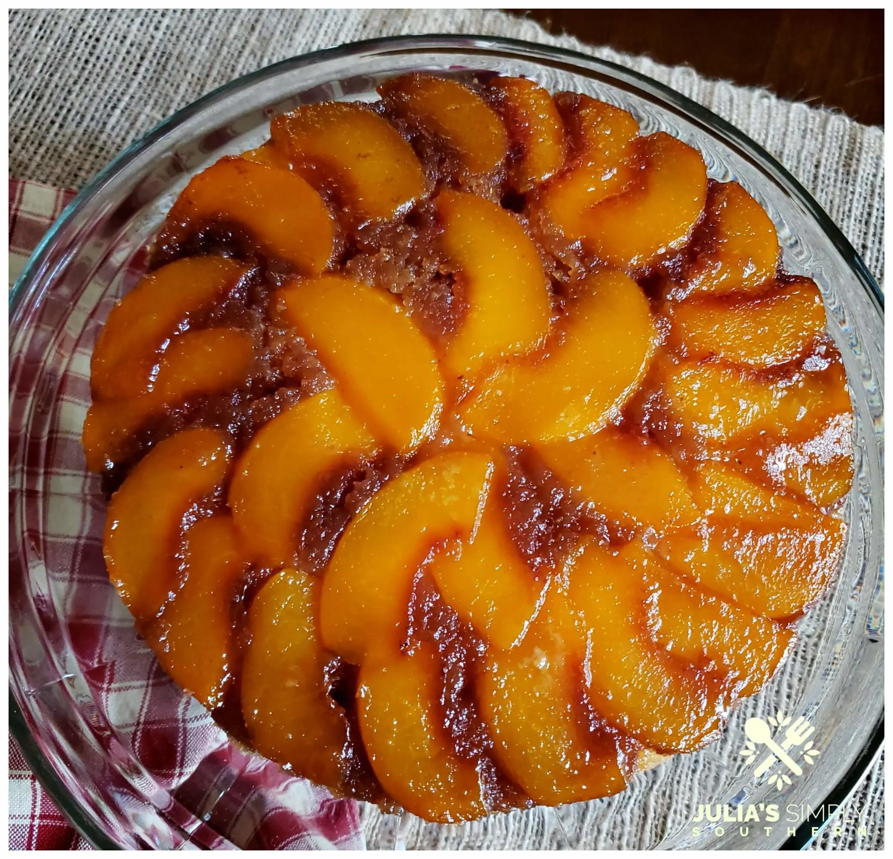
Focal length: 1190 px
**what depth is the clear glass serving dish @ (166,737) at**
about 38.6 centimetres

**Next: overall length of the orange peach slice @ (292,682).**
about 5.7 centimetres

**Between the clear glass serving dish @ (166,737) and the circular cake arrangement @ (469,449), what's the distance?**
about 14.3 centimetres

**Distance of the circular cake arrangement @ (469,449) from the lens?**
about 33.9 centimetres

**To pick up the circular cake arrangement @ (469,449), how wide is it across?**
about 21.7 centimetres

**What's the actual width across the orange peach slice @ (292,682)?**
about 2.3 centimetres

